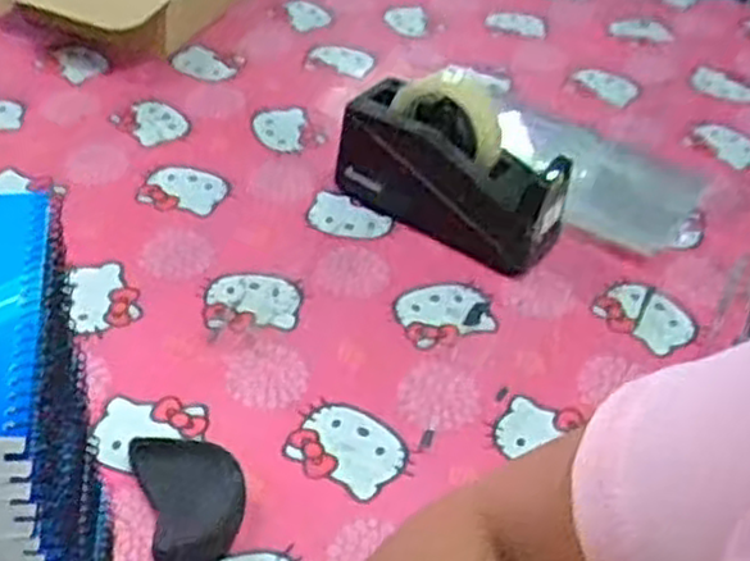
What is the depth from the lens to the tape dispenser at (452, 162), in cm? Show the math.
Edges: (345, 106), (562, 214)
Actual span across the view ≈ 21.1 cm
Span in the image = sqrt((562 - 345)^2 + (214 - 106)^2) = 242 px
Focal length ≈ 920 px
Depth = focal length * actual span / span in the image = 920 * 21.1 / 242 = 80.2 cm
